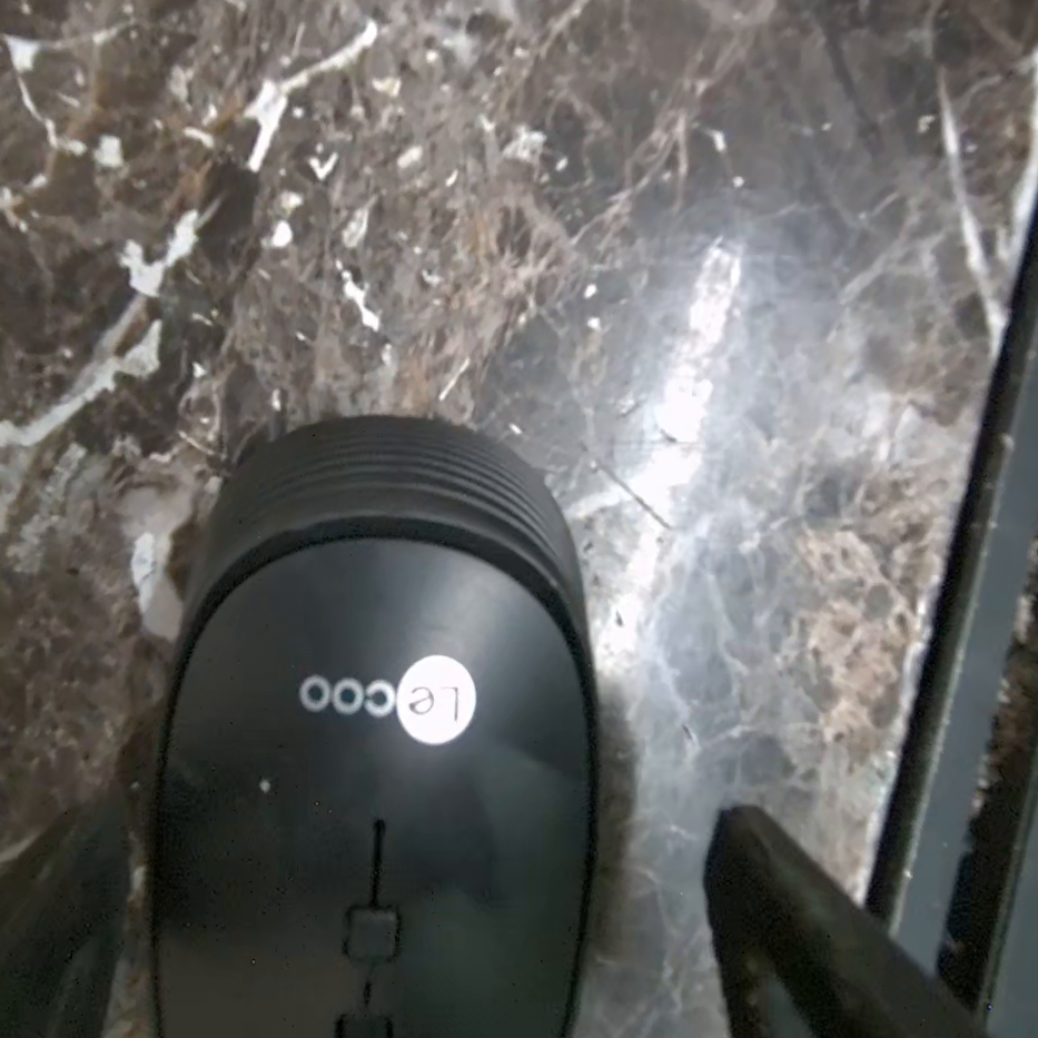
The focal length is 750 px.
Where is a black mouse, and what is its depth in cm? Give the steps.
Position in the image: (379, 741)
Edges: (161, 754), (595, 754)
Apparent size = 595 − 161 = 434 px
True size ≈ 5.5 cm
Depth = focal length × true size / apparent size = 750 × 5.5 / 434 = 9.5 cm
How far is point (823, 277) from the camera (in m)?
0.126
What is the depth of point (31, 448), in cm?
11.7
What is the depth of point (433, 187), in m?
0.124
